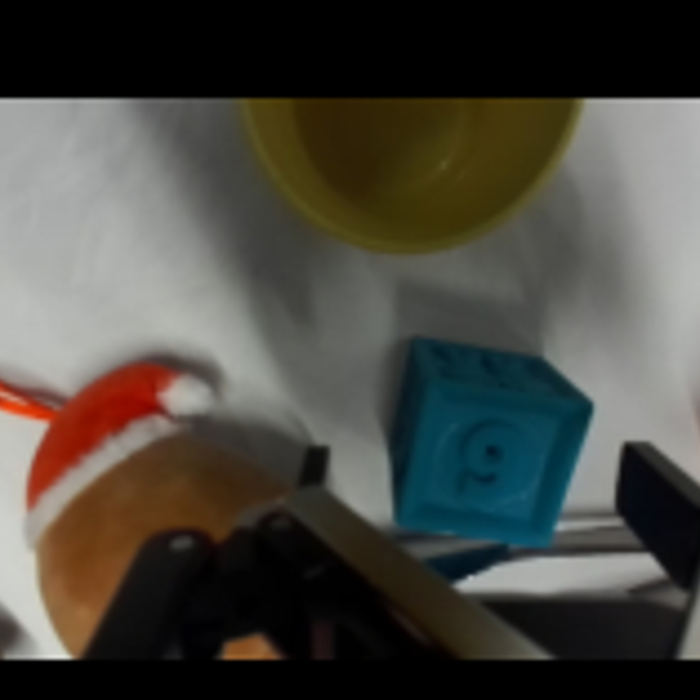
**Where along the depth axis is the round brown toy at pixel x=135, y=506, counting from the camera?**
About 16.9 cm

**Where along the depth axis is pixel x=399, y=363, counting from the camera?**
About 21.5 cm

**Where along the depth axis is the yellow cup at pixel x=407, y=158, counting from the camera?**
About 19.3 cm

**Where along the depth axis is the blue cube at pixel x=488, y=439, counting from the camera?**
About 16.9 cm

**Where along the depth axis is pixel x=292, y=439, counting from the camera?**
About 22.6 cm

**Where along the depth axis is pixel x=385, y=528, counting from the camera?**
About 23.3 cm

